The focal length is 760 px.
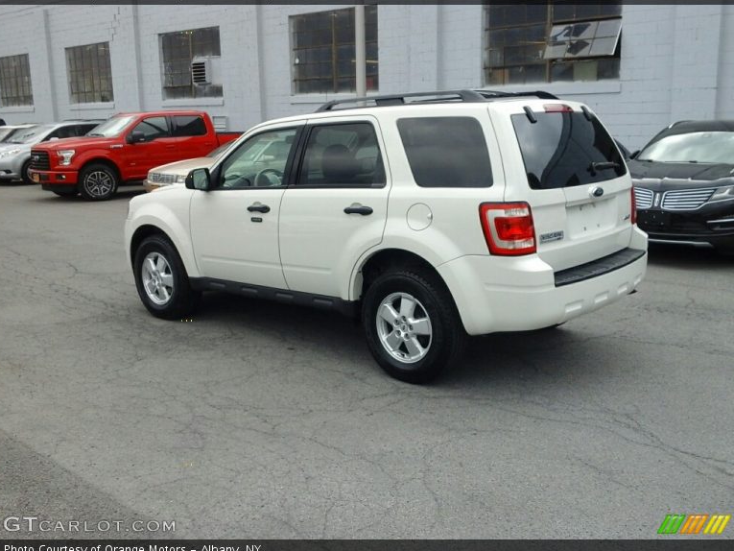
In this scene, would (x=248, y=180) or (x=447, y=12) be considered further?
(x=447, y=12)

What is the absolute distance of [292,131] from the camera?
5.87 metres

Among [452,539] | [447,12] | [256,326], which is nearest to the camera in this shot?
[452,539]

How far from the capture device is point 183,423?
4584mm

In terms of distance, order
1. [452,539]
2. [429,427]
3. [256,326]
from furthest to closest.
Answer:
[256,326], [429,427], [452,539]

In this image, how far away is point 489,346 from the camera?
594 centimetres

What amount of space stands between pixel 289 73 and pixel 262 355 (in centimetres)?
1518

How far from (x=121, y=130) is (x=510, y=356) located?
1341 centimetres

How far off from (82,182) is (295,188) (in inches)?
473

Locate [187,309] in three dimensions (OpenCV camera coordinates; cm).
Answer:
(-161, 31, 684)

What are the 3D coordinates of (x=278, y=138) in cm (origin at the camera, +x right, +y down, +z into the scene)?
(-69, -106, 592)

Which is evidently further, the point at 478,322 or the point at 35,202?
the point at 35,202

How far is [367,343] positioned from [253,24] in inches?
652

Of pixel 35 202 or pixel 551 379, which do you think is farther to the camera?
pixel 35 202

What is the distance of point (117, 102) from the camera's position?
25149 mm

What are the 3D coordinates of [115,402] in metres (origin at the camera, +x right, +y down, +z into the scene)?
(-1.62, 0.82, 4.94)

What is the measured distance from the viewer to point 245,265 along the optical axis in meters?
6.07

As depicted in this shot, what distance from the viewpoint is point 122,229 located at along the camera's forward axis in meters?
12.4

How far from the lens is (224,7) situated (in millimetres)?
20840

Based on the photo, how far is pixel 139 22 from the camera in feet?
78.2

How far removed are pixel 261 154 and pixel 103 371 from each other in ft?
6.64

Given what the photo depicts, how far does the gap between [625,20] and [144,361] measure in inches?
469

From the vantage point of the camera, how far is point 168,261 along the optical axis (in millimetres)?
6702
